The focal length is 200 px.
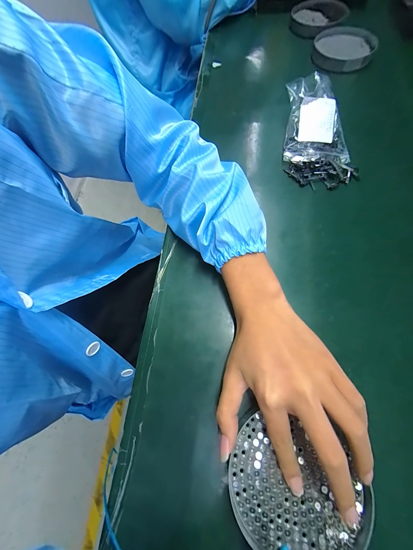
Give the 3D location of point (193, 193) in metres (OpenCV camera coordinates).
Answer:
(-0.015, -0.090, 0.225)

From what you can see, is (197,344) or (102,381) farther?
(102,381)

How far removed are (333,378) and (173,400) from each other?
0.154 metres

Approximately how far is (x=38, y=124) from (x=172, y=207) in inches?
5.61

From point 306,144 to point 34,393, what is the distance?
0.475m

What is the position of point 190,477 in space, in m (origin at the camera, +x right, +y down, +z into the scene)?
(-0.015, 0.193, 0.194)

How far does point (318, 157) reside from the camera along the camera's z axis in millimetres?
303

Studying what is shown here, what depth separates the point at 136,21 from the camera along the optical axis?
1.680ft

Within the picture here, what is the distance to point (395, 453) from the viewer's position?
0.191 m

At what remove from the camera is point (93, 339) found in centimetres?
27.2

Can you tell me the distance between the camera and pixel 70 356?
0.852ft

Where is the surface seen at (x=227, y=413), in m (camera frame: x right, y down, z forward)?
(0.018, 0.123, 0.179)

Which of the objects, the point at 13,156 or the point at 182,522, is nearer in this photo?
the point at 13,156

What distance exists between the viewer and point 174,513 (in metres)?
0.187

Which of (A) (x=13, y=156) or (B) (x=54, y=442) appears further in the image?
(B) (x=54, y=442)

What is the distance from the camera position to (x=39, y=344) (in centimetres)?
23.1

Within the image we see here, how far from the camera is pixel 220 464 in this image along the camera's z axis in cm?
19.2

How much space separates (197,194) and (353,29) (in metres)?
0.545

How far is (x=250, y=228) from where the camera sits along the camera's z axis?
21.5 centimetres

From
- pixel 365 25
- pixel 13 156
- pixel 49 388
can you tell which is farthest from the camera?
pixel 365 25

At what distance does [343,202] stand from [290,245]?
0.107m

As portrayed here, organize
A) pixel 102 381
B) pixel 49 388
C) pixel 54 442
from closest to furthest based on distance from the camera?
1. pixel 49 388
2. pixel 102 381
3. pixel 54 442

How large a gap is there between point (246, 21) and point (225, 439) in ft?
2.918
